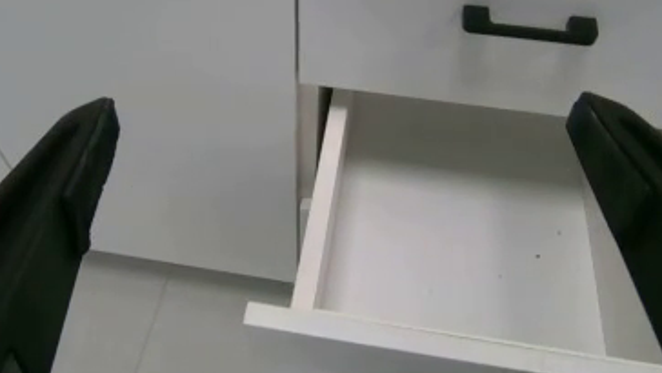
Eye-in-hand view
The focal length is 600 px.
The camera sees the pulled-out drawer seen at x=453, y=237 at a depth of 27 inches.
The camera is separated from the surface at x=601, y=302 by 26 inches.
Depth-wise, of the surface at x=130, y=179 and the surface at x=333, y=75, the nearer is the surface at x=333, y=75.
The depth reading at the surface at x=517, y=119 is 31 inches.
